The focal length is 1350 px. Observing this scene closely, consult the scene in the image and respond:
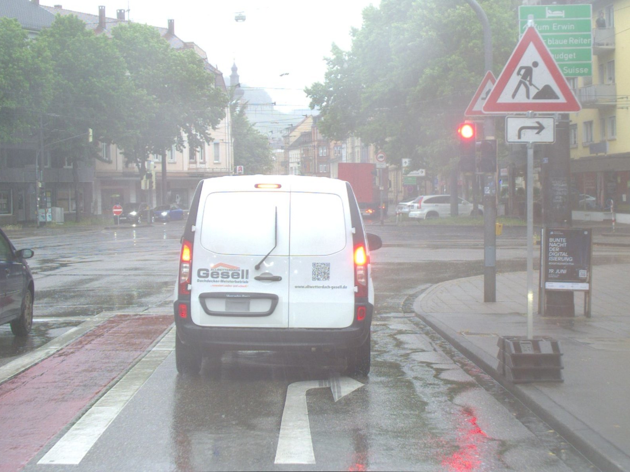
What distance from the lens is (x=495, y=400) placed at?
1099cm

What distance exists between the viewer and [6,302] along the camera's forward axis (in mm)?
13304

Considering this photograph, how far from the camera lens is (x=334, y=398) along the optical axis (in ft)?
37.1

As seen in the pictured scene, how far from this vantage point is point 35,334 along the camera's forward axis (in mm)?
13016

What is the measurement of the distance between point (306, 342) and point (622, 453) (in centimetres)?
394

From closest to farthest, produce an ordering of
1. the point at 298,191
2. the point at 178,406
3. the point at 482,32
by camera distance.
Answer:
the point at 178,406
the point at 298,191
the point at 482,32

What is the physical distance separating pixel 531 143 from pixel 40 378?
4.77m

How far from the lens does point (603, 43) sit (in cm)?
1881

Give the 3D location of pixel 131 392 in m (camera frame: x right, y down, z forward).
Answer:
(-1.51, 1.29, 11.13)

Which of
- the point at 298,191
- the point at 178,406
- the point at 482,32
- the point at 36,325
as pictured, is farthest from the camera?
the point at 482,32

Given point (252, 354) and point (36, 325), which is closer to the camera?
point (252, 354)

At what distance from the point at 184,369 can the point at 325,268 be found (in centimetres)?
146

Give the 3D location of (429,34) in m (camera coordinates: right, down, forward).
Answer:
(1.63, -2.86, 19.18)

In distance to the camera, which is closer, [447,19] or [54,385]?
[54,385]

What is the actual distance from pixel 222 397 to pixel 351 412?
1.09 m

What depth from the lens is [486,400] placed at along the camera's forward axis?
11.0 metres

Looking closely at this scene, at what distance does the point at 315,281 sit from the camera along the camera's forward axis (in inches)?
448

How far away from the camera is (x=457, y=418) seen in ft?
36.7

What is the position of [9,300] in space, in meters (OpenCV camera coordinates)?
(-2.95, 0.62, 13.01)

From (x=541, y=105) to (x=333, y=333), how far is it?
256 cm

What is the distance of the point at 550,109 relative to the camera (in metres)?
11.2

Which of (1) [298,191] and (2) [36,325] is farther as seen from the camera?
(2) [36,325]

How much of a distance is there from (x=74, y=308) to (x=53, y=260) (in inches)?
72.9
